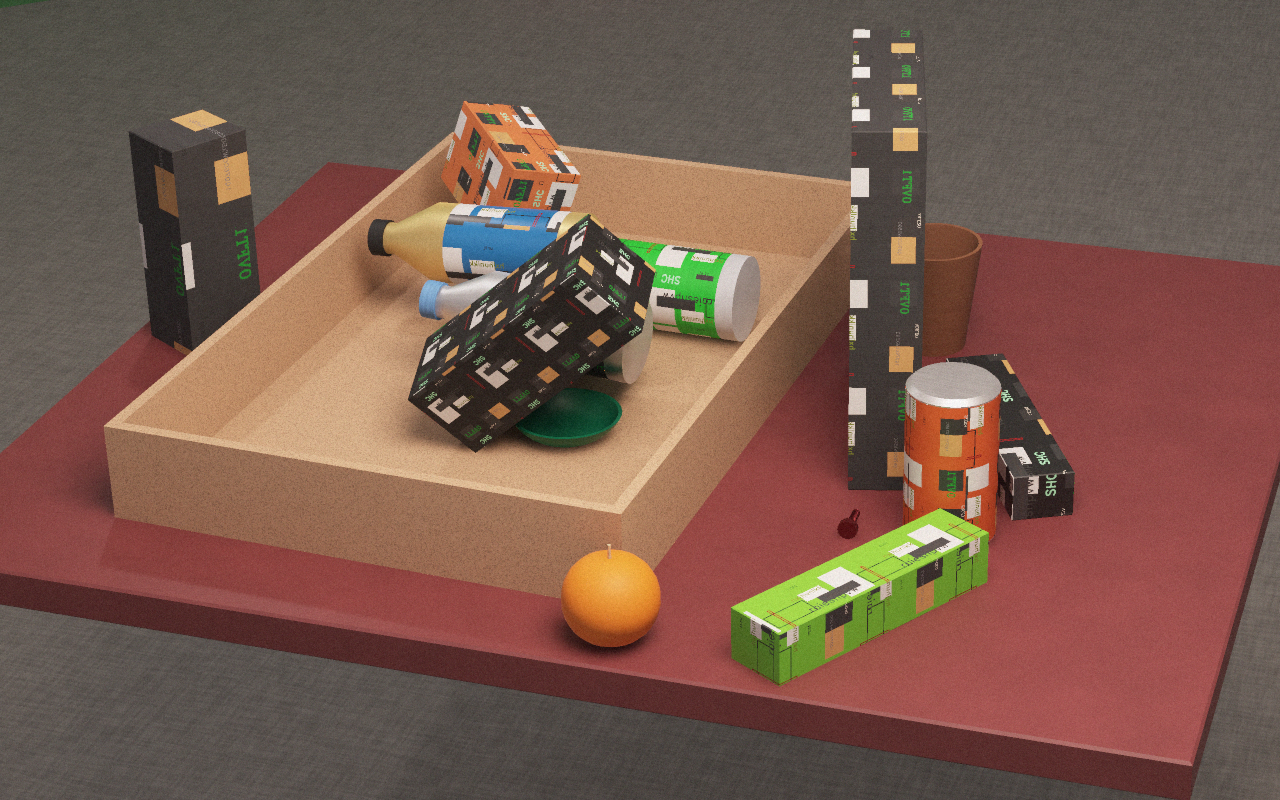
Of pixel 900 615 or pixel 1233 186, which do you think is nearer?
pixel 900 615

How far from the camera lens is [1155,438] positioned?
2.137 m

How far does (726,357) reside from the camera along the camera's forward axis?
2.272 metres

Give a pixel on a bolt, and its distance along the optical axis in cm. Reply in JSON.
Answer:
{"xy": [849, 525], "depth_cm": 200.7}

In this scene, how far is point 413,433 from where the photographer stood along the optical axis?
216.7cm

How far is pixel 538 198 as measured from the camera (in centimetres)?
231.9

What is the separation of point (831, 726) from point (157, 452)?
53.7cm

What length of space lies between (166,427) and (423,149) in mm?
2496

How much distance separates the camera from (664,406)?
2.198m

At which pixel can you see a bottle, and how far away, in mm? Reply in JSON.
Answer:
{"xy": [469, 238], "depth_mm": 2262}

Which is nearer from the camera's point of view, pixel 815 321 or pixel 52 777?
pixel 815 321

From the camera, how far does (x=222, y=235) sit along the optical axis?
89.56 inches

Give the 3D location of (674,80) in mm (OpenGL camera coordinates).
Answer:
(59, 543, -4813)

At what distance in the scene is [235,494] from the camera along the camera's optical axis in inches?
79.37

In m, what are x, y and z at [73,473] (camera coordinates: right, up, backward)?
(-0.426, -0.055, -2.129)

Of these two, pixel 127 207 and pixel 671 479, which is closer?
pixel 671 479

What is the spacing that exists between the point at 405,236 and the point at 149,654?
1074mm

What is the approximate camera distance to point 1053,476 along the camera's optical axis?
2.019 m

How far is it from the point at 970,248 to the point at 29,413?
1839 millimetres
